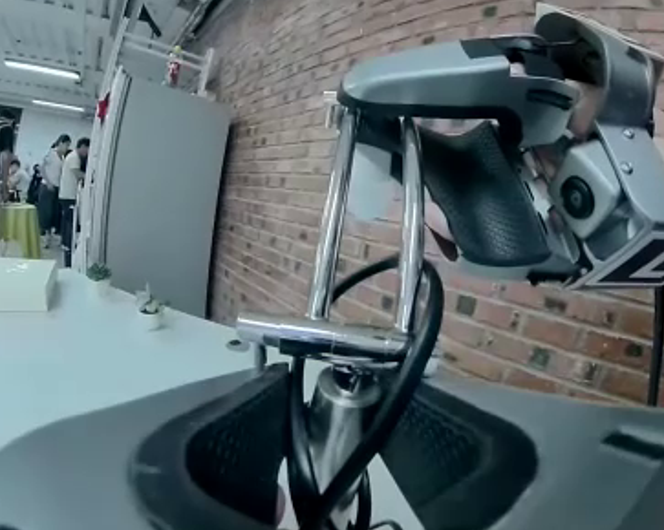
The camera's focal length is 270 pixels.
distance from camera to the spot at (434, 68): 0.096 m
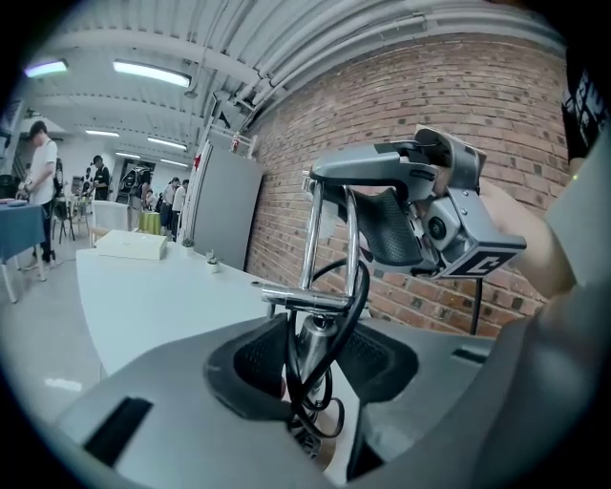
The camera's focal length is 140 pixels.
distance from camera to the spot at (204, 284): 0.459 m
